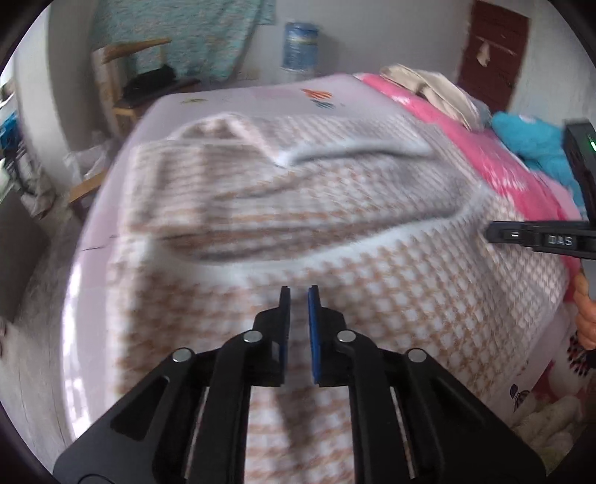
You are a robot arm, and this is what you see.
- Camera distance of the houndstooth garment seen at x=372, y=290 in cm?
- 14.0 cm
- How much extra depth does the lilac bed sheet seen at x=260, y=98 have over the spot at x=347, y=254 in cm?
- 29.0 cm
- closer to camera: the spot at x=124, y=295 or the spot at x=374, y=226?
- the spot at x=124, y=295
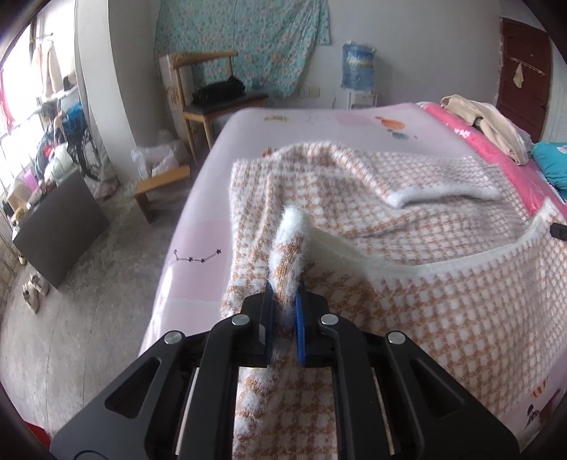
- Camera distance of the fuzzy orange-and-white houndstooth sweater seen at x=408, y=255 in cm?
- 15.4 cm
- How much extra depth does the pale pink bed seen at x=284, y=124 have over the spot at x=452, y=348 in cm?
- 35.8 cm
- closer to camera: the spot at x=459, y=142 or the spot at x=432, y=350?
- the spot at x=432, y=350
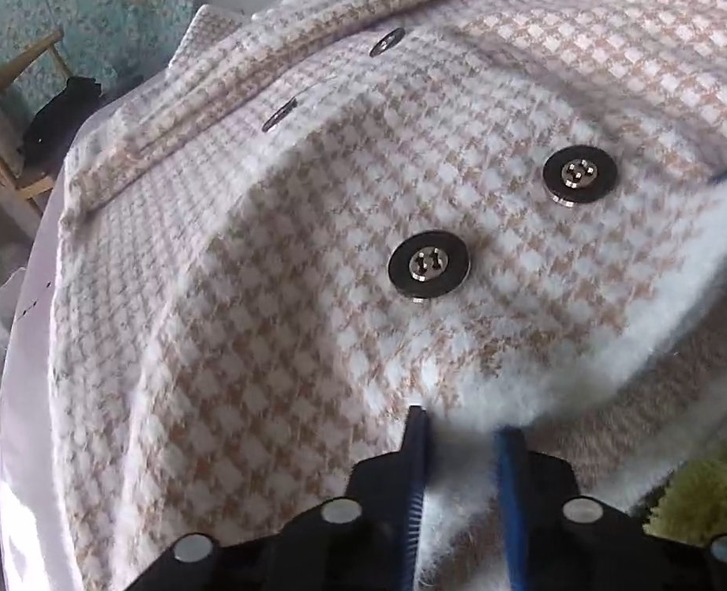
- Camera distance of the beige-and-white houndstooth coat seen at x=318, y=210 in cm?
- 18.9 cm
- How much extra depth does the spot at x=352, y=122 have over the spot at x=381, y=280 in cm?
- 4.9 cm
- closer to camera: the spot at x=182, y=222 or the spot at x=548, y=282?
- the spot at x=548, y=282
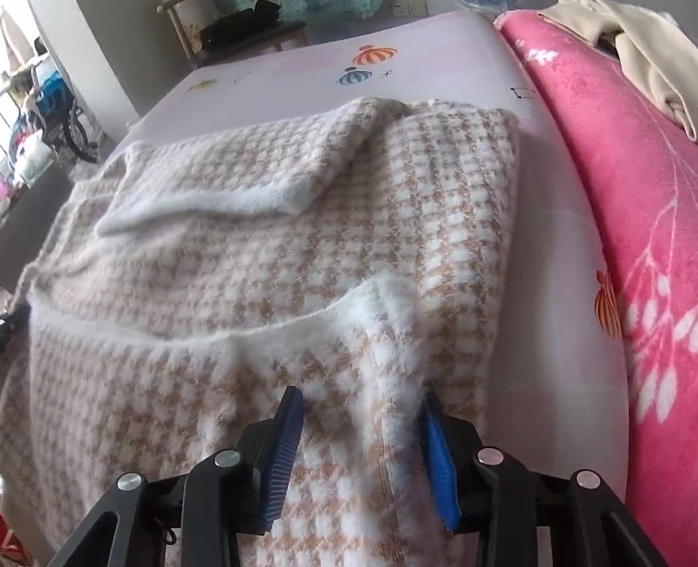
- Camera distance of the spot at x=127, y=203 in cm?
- 22.6 cm
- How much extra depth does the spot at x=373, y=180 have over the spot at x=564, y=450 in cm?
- 8.0 cm
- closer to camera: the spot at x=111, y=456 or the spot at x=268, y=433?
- the spot at x=268, y=433
